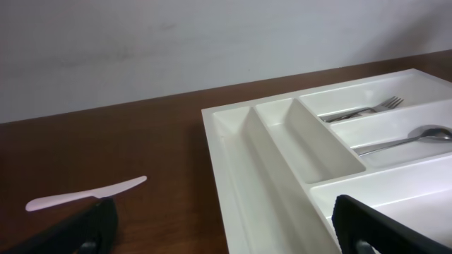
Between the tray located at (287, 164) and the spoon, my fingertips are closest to the tray.
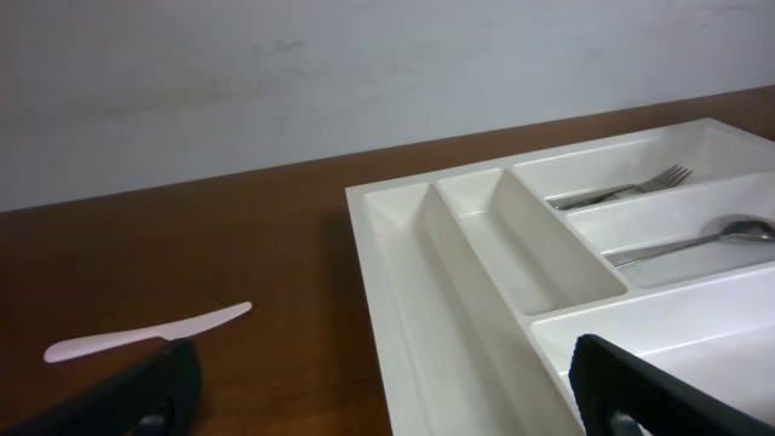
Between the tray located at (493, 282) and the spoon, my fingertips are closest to the tray.
